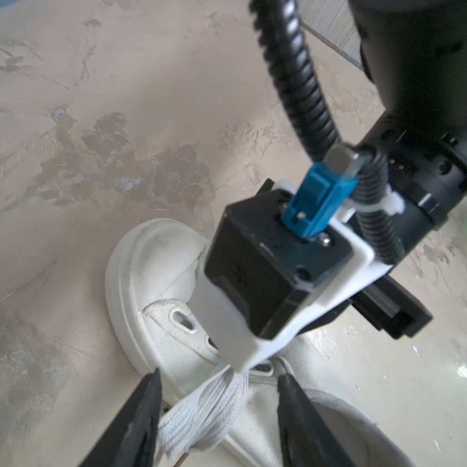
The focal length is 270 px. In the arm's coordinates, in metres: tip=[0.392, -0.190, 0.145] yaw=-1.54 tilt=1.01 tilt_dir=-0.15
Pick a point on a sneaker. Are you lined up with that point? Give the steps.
Sneaker: at (158, 258)
Going straight down, the gripper lands at: (182, 394)
Gap right in the image ~ -0.021 m
Gap up in the image ~ 0.079 m
Image right, in the arm's axes = (cos(yaw), sin(yaw)) = (cos(-1.54), sin(-1.54)) = (0.031, -1.000)
Image up, in the arm's axes = (-sin(yaw), cos(yaw)) = (1.000, 0.031)
Move = gap right * image right + gap up * image up = -0.021 * (0.031, -1.000) + 0.079 * (1.000, 0.031) = (0.078, 0.023) m
New position = tip + move = (0.392, -0.190) + (0.078, 0.023) = (0.470, -0.167) m
Distance to move = sqrt(0.078**2 + 0.023**2) = 0.081 m
Lined up (within 0.02 m)? 0.081 >= 0.02, so no
